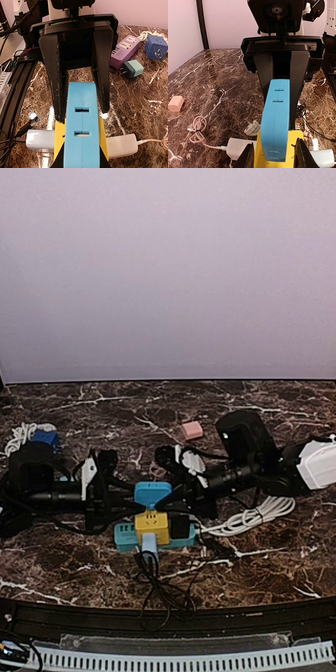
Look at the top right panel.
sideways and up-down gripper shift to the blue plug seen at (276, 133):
Right by 0.004 metres, up by 0.035 metres
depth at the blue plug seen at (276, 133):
0.065 metres
